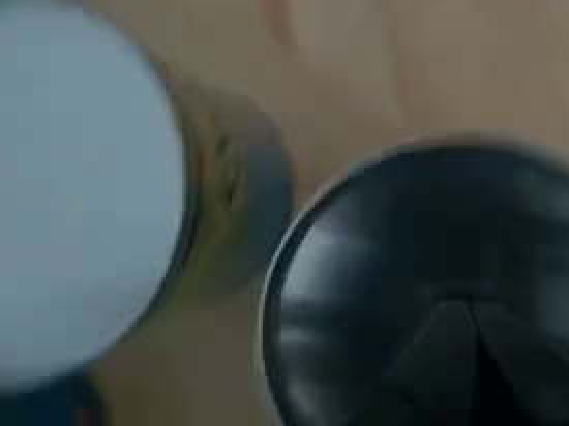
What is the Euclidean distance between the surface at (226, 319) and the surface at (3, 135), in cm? approx. 10.8cm
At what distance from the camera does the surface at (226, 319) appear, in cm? approx. 21.8cm
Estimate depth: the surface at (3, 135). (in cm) approx. 12.4cm
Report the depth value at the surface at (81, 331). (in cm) approx. 12.1cm
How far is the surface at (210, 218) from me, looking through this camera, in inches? approx. 5.2in
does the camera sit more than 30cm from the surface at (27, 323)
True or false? false
